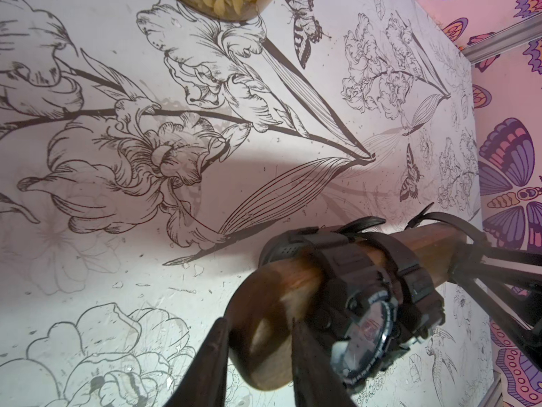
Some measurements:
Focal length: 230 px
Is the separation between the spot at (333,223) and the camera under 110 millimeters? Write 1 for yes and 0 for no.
0

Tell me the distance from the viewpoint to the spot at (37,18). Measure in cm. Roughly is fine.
The camera is 12 centimeters from the spot at (37,18).

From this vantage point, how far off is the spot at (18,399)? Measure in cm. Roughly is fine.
11 centimeters from the camera.

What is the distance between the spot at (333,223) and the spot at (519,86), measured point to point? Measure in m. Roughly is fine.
Estimated: 0.65 meters.

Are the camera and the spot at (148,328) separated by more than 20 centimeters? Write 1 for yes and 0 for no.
0

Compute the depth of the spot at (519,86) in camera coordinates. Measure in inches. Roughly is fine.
That's 22 inches.

